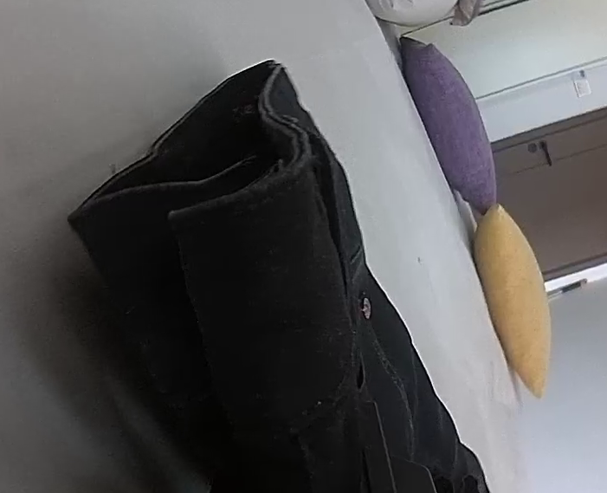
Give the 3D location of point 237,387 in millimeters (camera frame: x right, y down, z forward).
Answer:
(-11, 24, 87)

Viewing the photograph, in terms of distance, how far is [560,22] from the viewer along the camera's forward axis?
234.3 centimetres

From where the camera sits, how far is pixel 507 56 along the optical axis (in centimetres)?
249.0

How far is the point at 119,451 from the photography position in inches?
5.51

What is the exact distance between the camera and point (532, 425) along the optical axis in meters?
2.16

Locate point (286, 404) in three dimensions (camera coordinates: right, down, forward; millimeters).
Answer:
(-3, 26, 86)

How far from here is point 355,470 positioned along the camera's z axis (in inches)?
3.56

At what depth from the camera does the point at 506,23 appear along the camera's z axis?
7.942 feet

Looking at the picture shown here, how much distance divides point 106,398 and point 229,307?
83mm

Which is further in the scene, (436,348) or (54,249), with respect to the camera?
(436,348)

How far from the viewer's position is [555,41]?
2.39 meters

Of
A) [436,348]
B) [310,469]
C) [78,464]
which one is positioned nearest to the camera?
[310,469]

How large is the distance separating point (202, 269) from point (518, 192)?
3.44 meters

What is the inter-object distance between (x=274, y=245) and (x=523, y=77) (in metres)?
2.84

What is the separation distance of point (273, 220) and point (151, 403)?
0.342 ft

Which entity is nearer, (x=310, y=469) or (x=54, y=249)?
(x=310, y=469)

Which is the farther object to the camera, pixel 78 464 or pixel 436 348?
pixel 436 348

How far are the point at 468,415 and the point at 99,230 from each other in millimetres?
612

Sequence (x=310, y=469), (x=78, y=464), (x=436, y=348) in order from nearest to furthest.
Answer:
(x=310, y=469) → (x=78, y=464) → (x=436, y=348)

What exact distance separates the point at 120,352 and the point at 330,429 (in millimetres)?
92

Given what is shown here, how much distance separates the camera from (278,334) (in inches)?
3.33

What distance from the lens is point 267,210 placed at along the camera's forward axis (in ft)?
0.27

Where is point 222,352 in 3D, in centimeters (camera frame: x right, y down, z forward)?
(-1.3, 1.7, 8.7)
